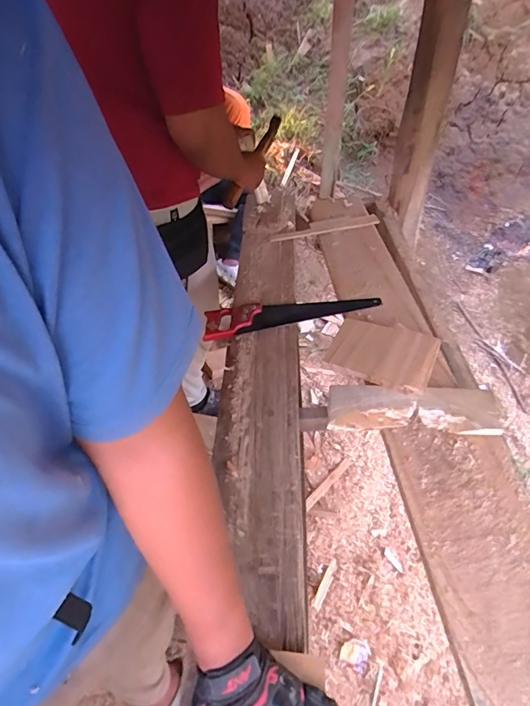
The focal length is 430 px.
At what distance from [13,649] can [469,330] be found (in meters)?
2.51

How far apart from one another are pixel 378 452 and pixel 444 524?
942 mm

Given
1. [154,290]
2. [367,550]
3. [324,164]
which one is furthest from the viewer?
[324,164]

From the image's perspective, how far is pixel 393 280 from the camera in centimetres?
106.1

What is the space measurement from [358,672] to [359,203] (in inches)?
51.86

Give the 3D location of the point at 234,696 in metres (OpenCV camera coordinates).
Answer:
(-0.029, 0.323, 0.401)

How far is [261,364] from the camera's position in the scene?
89.6 centimetres

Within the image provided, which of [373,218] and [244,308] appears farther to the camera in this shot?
[373,218]

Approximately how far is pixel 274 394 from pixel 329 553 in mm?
693

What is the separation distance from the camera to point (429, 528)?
2.085ft

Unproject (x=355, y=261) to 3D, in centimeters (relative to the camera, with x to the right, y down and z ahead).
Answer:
(23.4, -23.9, 110.9)

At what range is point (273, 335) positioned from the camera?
37.10 inches

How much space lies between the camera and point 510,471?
715 mm

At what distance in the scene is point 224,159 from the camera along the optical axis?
2.998ft

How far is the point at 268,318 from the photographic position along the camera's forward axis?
38.84 inches

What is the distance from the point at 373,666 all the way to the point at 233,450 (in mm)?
866

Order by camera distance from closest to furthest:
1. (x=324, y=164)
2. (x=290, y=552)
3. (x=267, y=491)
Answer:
(x=290, y=552) → (x=267, y=491) → (x=324, y=164)

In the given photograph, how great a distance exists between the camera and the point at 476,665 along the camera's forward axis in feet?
1.70

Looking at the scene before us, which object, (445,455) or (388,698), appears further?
(388,698)

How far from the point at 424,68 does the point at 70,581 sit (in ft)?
4.29

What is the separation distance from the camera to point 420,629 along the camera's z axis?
4.221 ft

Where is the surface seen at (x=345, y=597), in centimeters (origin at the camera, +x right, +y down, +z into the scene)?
(22.9, 70.0, 122.0)
